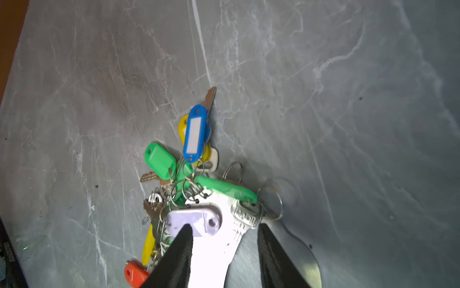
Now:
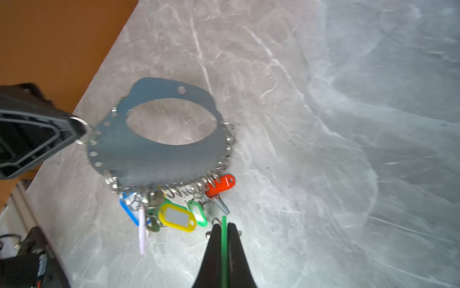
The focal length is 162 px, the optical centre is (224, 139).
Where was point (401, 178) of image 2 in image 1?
out of view
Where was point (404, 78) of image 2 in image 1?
out of view
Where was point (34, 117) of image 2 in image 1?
moved
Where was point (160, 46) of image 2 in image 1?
out of view
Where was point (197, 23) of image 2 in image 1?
out of view
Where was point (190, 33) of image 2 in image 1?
out of view
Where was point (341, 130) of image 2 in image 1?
out of view
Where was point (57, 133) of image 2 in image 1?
moved
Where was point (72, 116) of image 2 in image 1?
moved
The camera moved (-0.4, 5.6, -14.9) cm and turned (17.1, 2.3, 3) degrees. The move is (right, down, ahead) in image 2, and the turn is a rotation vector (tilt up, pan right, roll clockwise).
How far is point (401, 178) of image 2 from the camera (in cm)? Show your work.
Same point in image 1: out of view, so can't triangulate
Depth by eye ≈ 18.1 cm
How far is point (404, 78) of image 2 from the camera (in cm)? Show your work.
Same point in image 1: out of view, so can't triangulate
Depth by eye ≈ 20.9 cm
